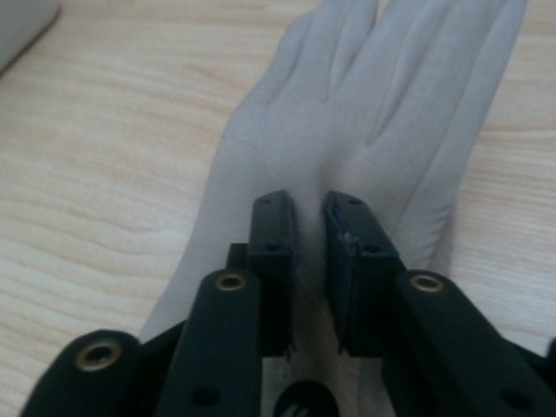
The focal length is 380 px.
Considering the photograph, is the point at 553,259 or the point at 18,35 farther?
the point at 18,35

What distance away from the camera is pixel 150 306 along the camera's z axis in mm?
127

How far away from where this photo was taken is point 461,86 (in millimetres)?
115

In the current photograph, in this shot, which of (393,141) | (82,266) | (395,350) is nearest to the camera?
(395,350)

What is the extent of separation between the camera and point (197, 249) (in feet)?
0.408

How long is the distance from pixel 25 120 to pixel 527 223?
233 mm

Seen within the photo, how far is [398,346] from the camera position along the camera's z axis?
68 millimetres

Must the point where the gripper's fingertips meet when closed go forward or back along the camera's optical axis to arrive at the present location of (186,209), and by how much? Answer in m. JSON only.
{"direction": "forward", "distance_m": 0.040}

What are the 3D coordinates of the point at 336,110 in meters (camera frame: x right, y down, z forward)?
(0.018, -0.030, 0.116)

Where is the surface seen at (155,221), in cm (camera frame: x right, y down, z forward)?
(-4.9, 0.5, 15.1)

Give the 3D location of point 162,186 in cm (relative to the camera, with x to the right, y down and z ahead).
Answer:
(-4.9, -0.9, 16.0)

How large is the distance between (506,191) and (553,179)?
1.8cm

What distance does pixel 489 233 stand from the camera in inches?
5.23

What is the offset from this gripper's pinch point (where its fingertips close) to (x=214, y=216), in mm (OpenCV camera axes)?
(-27, -4, 13)

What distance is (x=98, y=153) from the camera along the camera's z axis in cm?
17.5

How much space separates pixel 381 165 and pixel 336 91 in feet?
0.101

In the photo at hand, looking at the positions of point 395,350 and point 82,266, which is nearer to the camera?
point 395,350

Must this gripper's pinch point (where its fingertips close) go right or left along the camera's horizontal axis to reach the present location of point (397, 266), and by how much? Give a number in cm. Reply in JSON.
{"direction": "right", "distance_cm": 1.7}

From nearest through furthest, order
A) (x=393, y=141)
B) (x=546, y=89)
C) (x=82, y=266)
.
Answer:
(x=393, y=141) < (x=82, y=266) < (x=546, y=89)

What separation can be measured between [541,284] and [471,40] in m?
0.080

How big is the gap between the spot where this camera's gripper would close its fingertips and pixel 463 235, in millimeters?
57

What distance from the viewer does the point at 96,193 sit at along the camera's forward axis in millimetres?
162

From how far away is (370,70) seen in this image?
0.123 meters

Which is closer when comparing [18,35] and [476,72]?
[476,72]

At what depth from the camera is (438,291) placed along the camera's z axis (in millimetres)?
69

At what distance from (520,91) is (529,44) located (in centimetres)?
3.3

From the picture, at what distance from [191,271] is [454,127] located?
92 millimetres
